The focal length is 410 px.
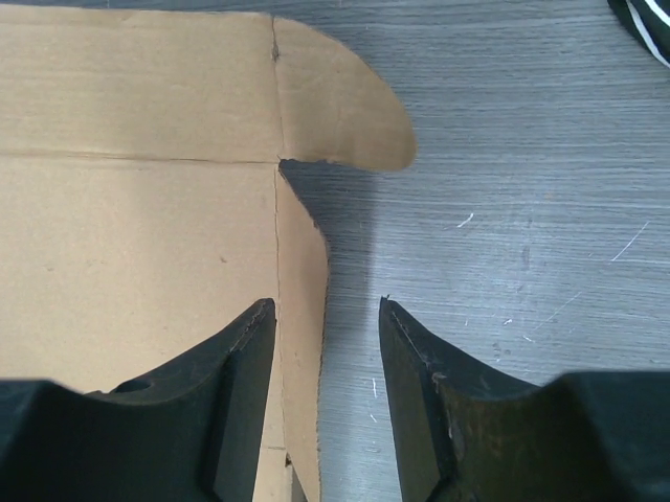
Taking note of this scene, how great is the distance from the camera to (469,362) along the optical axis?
0.287ft

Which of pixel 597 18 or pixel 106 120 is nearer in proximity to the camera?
pixel 597 18

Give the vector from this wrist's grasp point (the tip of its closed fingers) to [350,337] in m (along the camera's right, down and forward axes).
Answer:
(0.017, 0.040, 0.142)

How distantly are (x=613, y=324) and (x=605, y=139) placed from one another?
11.4cm

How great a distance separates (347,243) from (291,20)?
137 mm

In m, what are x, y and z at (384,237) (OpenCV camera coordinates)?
(0.036, -0.011, 0.265)

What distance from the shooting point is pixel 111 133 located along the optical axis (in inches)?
10.13

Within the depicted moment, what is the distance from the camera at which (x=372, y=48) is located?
0.232 m

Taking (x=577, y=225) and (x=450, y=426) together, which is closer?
(x=450, y=426)

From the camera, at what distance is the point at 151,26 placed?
0.238 metres

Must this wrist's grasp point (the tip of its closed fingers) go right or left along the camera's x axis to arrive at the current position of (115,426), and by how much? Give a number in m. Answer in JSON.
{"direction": "left", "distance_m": 0.023}

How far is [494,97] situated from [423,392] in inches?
7.93

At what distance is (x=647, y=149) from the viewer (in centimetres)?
22.1

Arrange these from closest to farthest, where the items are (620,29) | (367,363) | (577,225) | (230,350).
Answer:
(230,350), (620,29), (577,225), (367,363)

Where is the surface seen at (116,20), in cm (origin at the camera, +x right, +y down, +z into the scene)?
(-12.5, -13.9, 23.9)

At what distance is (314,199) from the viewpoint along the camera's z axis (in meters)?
0.266

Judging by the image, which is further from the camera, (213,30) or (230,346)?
(213,30)

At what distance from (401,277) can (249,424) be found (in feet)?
0.583

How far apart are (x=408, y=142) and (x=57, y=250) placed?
248mm

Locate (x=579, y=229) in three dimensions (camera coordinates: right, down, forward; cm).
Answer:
(14.7, -1.5, 24.0)

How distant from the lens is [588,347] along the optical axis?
261mm

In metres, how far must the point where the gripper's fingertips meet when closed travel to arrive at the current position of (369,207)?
0.124

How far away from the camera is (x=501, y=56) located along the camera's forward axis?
0.725 feet

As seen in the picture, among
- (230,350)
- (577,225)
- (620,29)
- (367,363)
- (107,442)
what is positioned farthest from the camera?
(367,363)

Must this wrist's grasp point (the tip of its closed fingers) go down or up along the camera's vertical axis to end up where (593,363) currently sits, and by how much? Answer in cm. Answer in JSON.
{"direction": "down", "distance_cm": 5.2}

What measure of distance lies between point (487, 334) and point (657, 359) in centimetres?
10.3

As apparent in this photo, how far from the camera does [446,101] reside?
233 mm
